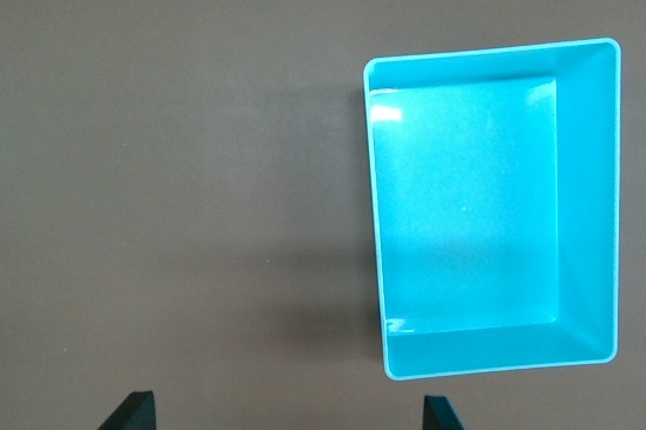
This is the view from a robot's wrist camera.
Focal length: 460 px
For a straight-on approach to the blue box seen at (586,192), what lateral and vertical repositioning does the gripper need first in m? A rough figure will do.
right: 0.30 and up: 0.07

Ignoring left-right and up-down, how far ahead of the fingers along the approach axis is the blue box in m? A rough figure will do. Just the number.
0.33

